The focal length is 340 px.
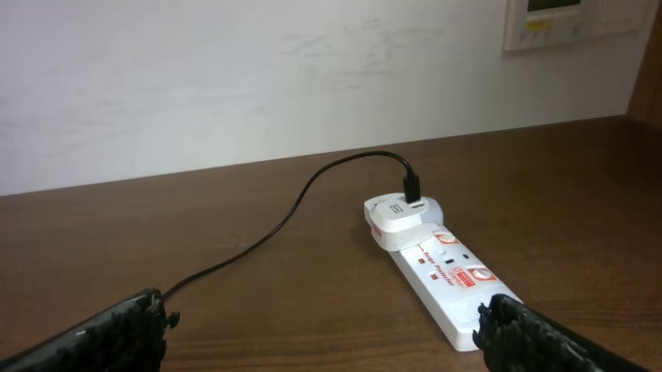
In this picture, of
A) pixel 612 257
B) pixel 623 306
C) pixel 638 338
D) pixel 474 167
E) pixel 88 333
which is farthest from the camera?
pixel 474 167

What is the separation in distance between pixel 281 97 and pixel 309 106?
1.99 inches

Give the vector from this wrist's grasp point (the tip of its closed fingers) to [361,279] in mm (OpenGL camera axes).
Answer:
(34, -61, -245)

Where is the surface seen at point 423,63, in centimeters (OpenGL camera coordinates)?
(16.0, 20.4, -56.0)

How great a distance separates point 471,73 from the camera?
570 mm

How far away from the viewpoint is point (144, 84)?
0.56 meters

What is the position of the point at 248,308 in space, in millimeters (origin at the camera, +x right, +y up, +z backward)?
(-77, -120, -326)

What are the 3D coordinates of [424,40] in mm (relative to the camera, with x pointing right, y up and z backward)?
(157, 235, -543)

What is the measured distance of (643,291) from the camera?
285 millimetres

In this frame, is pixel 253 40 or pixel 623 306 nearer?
pixel 623 306

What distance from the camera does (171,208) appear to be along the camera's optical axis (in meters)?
0.52

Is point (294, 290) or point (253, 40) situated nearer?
point (294, 290)

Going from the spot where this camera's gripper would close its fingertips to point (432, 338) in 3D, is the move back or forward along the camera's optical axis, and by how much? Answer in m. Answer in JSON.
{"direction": "forward", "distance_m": 0.178}

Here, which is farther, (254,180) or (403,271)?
(254,180)

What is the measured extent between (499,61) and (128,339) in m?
0.64

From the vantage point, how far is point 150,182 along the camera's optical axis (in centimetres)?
61.7

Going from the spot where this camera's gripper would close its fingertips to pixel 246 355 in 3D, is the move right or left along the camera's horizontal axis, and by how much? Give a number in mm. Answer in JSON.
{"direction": "left", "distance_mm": 68}

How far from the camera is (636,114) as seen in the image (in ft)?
1.93

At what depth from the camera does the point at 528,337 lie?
0.247 ft

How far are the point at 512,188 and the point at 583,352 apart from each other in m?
0.44

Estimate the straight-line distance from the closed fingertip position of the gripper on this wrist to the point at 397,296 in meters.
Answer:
0.24

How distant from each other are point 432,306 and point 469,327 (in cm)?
3.6

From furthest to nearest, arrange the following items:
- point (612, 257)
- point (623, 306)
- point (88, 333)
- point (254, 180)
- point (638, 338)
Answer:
point (254, 180) > point (612, 257) > point (623, 306) > point (638, 338) > point (88, 333)

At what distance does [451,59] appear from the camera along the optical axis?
1.830ft

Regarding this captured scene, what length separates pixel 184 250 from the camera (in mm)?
421

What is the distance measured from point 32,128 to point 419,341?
2.342 feet

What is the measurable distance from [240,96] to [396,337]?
18.04 inches
